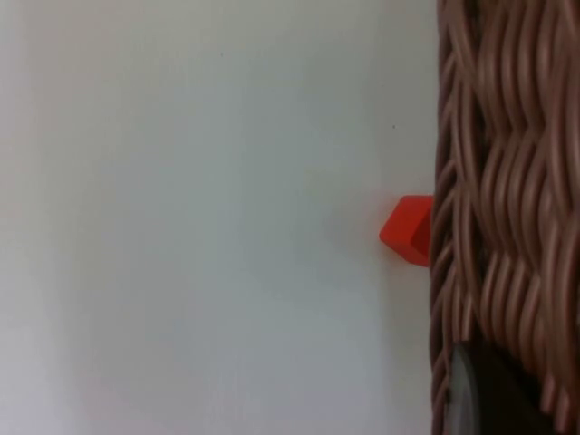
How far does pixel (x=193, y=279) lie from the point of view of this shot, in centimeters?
Around 27.7 centimeters.
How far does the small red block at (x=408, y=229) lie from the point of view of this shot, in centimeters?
Around 30.0 centimeters.
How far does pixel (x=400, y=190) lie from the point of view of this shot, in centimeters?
Around 32.3 centimeters.
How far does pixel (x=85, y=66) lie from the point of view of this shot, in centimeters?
Around 25.6 centimeters.
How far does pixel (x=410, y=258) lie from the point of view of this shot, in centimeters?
Around 31.5 centimeters.
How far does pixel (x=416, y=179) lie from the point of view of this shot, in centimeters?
Around 32.7 centimeters.
